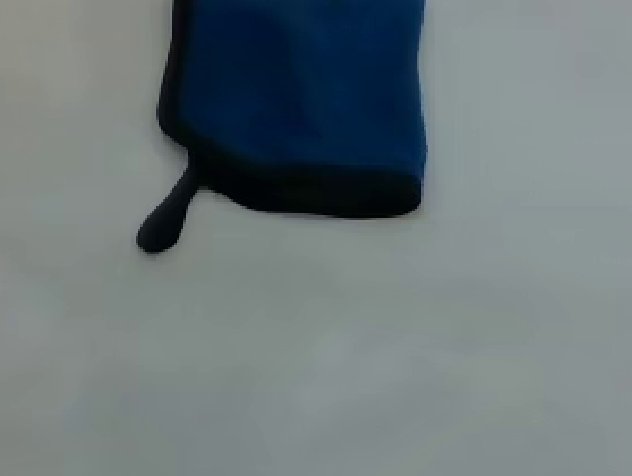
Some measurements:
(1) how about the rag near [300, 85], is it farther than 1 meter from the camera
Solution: no
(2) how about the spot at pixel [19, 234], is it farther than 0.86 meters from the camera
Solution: no
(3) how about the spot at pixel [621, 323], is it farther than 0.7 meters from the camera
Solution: no
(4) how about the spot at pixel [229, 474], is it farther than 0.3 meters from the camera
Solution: yes
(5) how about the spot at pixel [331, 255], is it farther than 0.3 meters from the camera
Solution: yes
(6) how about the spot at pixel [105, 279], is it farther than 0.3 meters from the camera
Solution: yes
